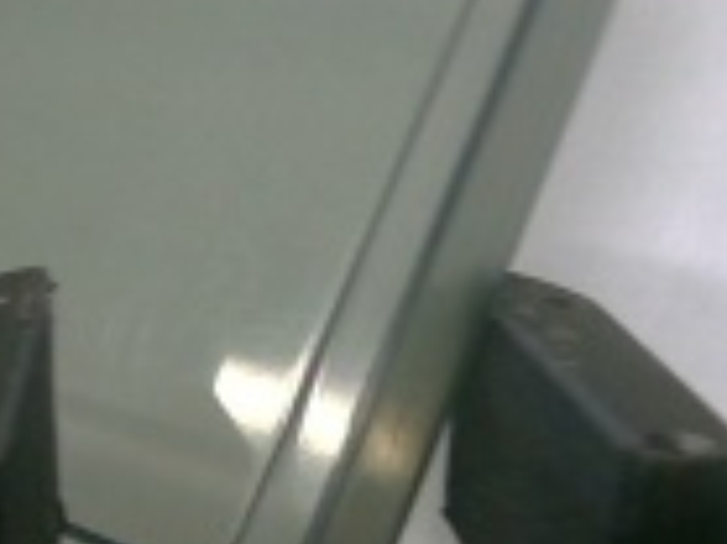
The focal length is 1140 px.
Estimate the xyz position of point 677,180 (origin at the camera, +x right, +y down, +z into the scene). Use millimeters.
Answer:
(33, -9, 129)

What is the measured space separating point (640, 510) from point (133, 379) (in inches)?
2.91

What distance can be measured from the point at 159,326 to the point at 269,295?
15 millimetres

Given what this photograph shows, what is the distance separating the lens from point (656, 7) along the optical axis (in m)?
0.141

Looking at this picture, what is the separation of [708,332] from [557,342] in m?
0.040

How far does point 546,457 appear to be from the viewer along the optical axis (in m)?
0.078

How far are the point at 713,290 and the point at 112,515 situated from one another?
6.5cm

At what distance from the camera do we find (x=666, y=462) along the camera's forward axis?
67mm

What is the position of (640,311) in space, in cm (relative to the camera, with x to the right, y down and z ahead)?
(2.8, 0.4, 12.3)

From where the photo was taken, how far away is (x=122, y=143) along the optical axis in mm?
158

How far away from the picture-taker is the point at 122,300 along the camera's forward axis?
13.8 cm

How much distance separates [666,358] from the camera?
119 mm

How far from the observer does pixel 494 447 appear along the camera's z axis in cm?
8.8

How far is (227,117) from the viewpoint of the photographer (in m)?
0.149

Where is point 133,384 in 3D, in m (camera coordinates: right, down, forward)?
(-0.026, 0.013, 0.128)

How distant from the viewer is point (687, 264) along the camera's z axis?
124mm
